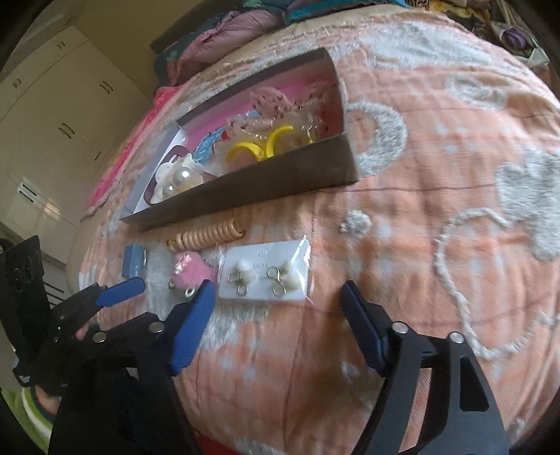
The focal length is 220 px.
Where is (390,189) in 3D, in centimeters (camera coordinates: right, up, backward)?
(7.2, 2.6, -12.3)

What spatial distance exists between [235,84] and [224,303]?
0.315 m

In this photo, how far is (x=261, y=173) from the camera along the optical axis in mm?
140

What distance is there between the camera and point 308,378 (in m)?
0.099

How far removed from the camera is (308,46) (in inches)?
14.22

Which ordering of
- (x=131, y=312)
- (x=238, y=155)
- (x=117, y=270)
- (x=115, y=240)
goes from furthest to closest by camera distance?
(x=115, y=240) > (x=117, y=270) > (x=131, y=312) > (x=238, y=155)

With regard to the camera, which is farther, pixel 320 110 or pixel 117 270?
pixel 117 270

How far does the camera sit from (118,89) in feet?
5.566

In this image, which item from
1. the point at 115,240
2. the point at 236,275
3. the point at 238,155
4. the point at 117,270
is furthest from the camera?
the point at 115,240

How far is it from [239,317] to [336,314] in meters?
0.068

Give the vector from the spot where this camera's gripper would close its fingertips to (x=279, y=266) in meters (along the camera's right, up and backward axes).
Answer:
(0.000, 0.014, -0.001)

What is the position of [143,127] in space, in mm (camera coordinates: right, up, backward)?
(-618, 468, -760)

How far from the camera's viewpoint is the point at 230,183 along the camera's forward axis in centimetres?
15.2

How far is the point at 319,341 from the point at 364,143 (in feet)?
0.469

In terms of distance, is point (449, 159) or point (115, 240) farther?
point (115, 240)

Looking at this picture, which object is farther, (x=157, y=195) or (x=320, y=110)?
(x=157, y=195)

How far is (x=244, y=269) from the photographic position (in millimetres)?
138

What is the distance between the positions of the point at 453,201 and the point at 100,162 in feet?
8.858

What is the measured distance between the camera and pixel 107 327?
0.778 feet

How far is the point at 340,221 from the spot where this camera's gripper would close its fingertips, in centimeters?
5.7

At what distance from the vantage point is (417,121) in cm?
13.0

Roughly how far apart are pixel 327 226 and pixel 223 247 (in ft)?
0.293

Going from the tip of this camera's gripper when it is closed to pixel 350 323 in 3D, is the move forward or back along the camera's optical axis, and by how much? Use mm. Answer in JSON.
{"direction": "back", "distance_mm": 37}

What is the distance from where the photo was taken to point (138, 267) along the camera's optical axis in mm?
215

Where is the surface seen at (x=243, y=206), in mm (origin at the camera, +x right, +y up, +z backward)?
(-30, 19, -182)

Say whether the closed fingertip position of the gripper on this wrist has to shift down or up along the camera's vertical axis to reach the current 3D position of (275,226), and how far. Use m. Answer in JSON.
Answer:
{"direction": "up", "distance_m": 0.039}

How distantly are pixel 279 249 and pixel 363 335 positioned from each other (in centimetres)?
7.6
